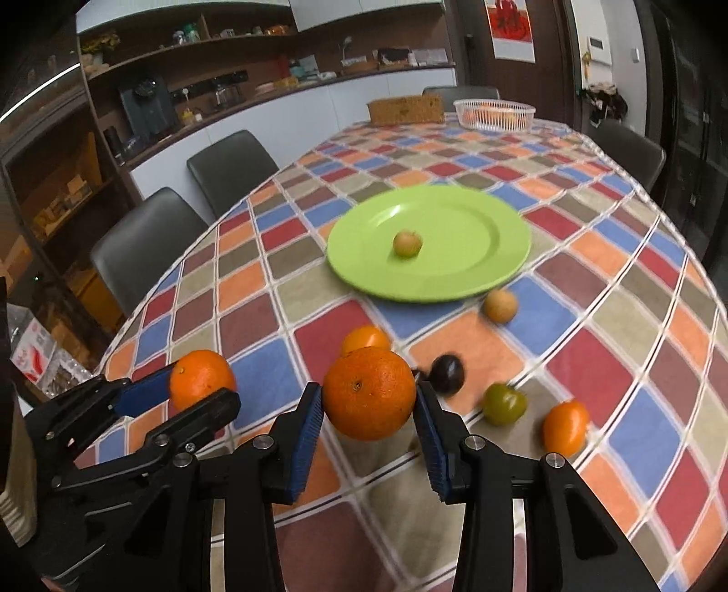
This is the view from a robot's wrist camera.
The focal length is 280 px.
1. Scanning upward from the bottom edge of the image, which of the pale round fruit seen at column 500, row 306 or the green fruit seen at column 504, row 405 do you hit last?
the pale round fruit
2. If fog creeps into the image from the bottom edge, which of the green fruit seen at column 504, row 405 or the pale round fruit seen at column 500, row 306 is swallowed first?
the green fruit
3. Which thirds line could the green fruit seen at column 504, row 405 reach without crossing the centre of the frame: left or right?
right
